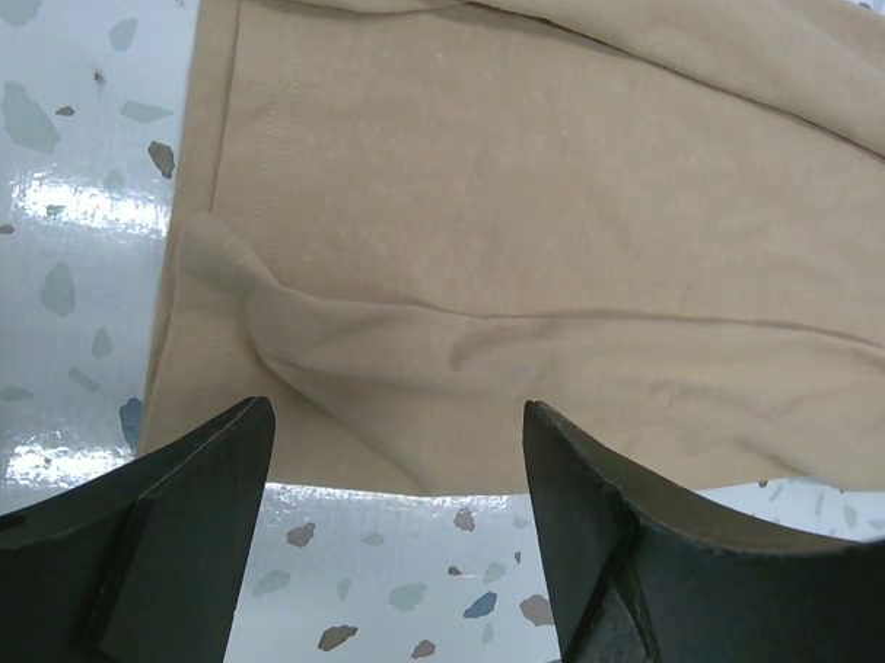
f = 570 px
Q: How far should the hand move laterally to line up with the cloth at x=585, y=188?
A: Roughly 0.077 meters to the right for the cloth at x=585, y=188.
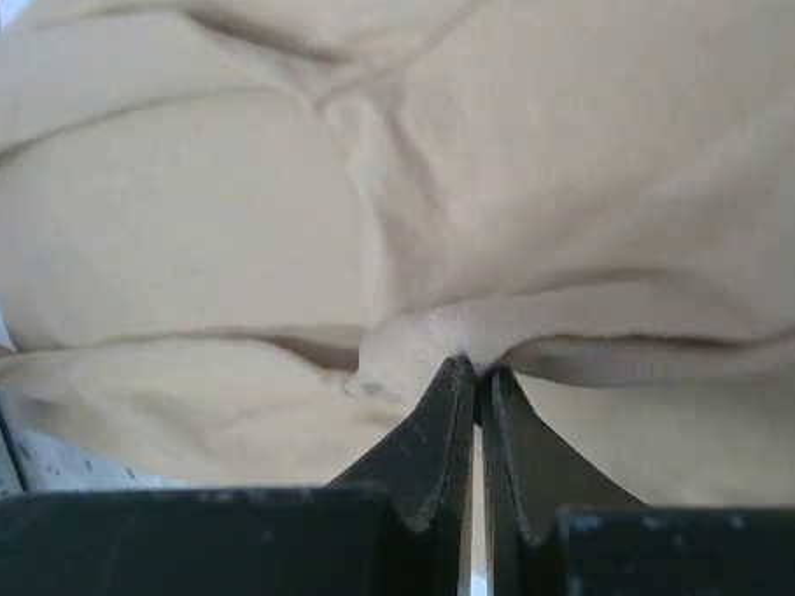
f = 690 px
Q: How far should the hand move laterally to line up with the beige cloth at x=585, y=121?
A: Roughly 0.027 meters to the right for the beige cloth at x=585, y=121.
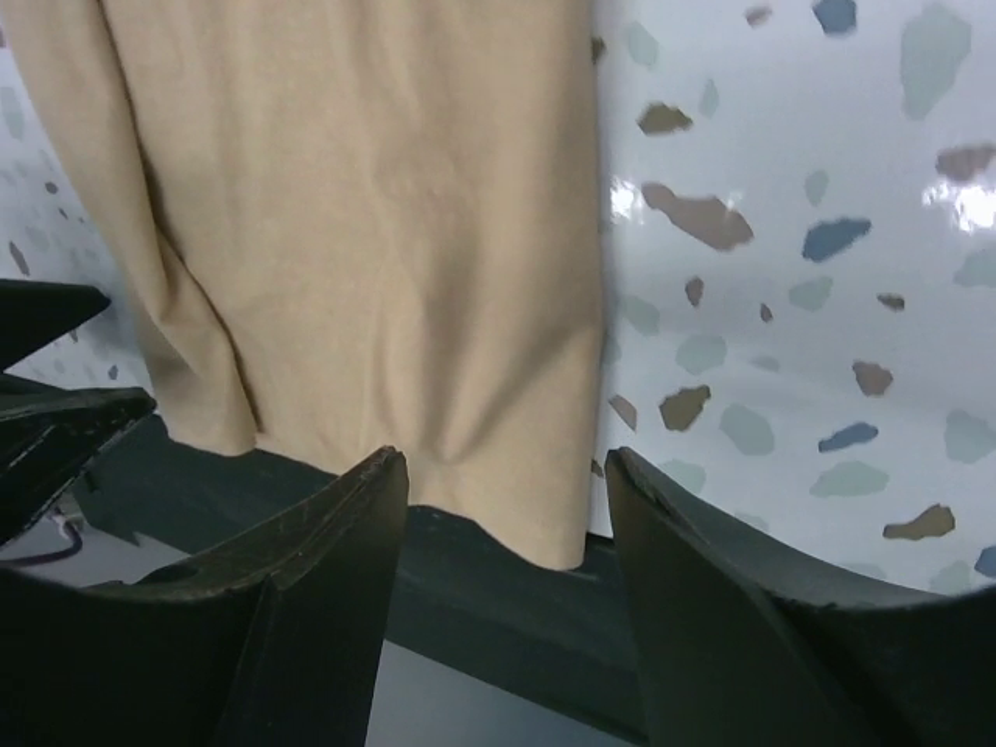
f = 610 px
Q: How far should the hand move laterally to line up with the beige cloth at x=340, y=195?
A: Roughly 0.059 meters to the left for the beige cloth at x=340, y=195.
